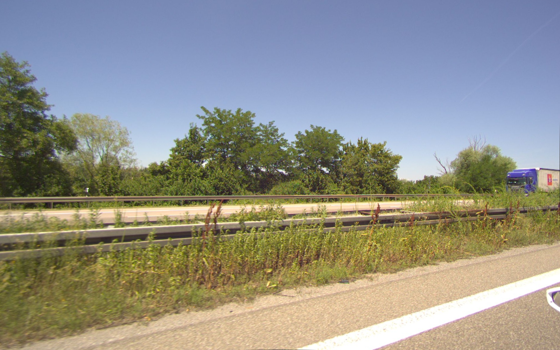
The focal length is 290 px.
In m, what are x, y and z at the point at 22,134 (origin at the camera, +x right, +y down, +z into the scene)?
(-17.62, -2.80, 19.47)

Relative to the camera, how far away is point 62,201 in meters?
20.5

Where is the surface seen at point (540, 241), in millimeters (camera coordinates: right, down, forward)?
(6742, 1604, 7501)

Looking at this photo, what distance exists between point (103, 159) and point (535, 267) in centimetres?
3141

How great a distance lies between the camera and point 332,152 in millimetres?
35265

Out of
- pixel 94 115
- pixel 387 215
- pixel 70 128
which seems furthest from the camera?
pixel 94 115

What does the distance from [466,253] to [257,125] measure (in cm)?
2836

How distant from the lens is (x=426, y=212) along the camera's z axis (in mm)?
7002

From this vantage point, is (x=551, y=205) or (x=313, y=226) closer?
(x=313, y=226)

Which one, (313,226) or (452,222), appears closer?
(313,226)

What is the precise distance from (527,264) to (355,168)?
30275 millimetres

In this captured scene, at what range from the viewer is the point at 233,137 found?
30.4m

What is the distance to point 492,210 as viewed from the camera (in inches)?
343

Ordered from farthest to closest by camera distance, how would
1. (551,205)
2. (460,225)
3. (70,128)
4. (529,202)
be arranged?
1. (70,128)
2. (551,205)
3. (529,202)
4. (460,225)

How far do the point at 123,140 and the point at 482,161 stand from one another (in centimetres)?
5078

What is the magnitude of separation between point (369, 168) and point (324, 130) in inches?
295

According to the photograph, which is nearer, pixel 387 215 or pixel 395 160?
pixel 387 215

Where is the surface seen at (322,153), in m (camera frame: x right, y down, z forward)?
(4.93, -2.74, 35.06)

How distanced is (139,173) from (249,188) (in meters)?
11.3

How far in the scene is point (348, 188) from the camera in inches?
1303

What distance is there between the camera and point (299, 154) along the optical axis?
39.1 m

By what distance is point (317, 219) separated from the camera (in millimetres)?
5419

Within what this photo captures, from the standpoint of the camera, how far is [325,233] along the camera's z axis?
5.59 m
